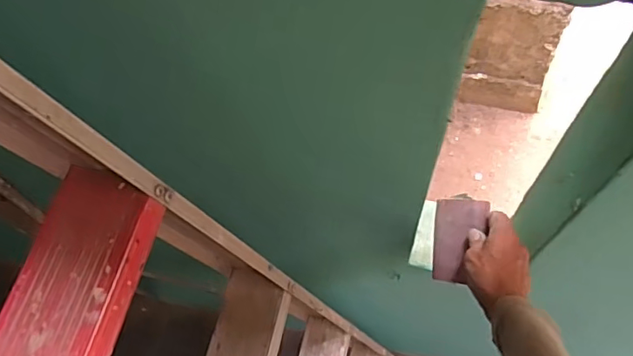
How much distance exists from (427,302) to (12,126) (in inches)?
44.26

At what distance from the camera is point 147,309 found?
55.03 inches

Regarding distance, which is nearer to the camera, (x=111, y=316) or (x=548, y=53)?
(x=111, y=316)

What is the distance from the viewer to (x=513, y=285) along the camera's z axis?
52.5 centimetres

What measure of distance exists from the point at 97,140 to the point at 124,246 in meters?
0.08

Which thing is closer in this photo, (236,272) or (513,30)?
(236,272)

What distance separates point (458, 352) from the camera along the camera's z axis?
130.0cm

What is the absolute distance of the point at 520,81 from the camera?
1543 millimetres

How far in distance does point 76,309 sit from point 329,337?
1.856 ft

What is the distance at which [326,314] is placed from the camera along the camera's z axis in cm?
77.7

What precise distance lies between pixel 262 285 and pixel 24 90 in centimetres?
40.4

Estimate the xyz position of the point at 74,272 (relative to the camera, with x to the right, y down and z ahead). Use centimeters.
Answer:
(-16.8, 6.5, 37.8)

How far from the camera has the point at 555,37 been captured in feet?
4.53

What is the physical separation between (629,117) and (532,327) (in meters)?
0.19

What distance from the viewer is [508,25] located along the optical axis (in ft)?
4.48

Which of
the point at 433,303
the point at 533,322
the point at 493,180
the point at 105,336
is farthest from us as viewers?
the point at 493,180

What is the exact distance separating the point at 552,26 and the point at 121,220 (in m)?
1.28

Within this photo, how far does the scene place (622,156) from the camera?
405 mm

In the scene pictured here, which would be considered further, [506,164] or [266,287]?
[506,164]

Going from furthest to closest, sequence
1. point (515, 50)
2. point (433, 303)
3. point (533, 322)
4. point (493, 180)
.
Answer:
point (493, 180)
point (515, 50)
point (433, 303)
point (533, 322)

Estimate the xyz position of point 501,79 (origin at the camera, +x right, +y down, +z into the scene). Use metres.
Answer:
(0.543, -0.289, 1.543)

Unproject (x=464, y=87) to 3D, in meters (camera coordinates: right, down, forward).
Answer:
(0.452, -0.277, 1.611)

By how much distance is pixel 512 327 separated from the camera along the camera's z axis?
0.47m
